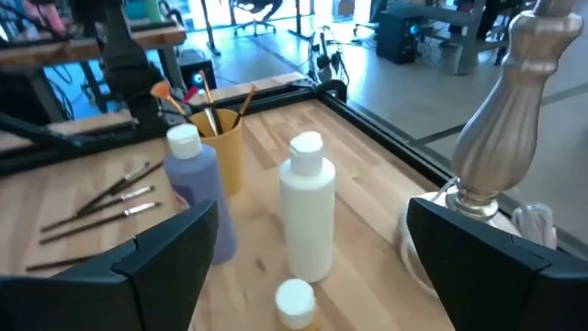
**Subtracting the camera distance of the small white-capped bottle at <294, 302> from that of the orange cup, is the result positive or negative?**
positive

**From which side should air be blown at the purple bottle at <196, 188> to move it away from the photo's middle, left or right?**
right

**If x were measured leftward from the right edge, which of the purple bottle at <196, 188> and the image centre would have the higher x, the centre or the object?**
the object

**A rangefinder aimed at the orange cup accidentally measured the white bottle at <308, 207> instead. Is the resulting reading for the orange cup too high or too low?**
too low

**A caption banner slides in from one edge of the photo. From which edge, top or bottom, must it come to cover the small white-capped bottle at <294, 302> before the orange cup?**
bottom

